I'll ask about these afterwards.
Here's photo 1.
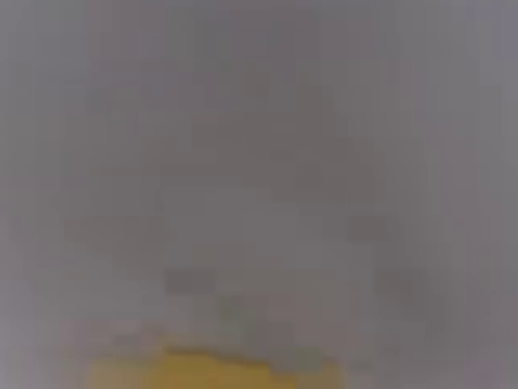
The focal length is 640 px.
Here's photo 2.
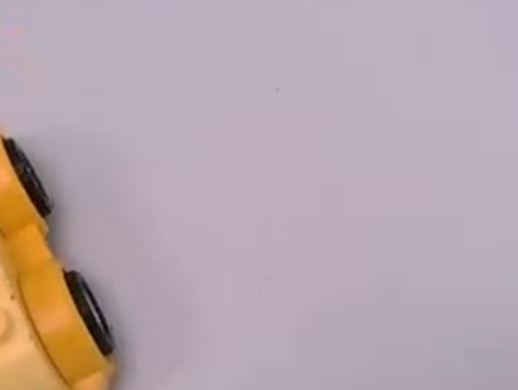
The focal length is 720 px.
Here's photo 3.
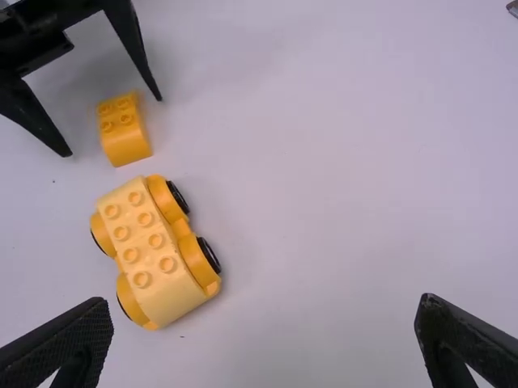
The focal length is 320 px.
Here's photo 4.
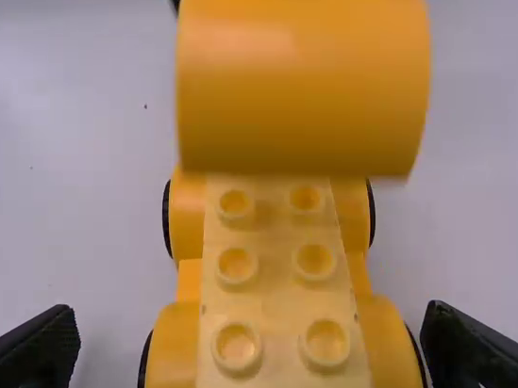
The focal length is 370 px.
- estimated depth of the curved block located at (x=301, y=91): 4.7 cm
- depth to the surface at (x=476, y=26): 21.5 cm
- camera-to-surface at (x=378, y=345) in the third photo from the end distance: 21.7 cm
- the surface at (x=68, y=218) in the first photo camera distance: 9.4 cm
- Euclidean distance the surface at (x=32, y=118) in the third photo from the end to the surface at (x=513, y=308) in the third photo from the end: 16.9 cm
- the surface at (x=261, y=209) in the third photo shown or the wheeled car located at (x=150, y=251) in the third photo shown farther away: the surface at (x=261, y=209) in the third photo shown
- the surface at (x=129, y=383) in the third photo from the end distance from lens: 21.3 cm
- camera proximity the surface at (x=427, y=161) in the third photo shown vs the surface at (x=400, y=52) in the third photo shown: the surface at (x=427, y=161) in the third photo shown
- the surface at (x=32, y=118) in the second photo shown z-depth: 24.6 cm
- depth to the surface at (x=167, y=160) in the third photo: 25.1 cm
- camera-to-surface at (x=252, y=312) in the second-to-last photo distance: 20.4 cm
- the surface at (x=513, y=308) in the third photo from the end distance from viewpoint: 22.1 cm
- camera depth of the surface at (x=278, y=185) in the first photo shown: 9.0 cm
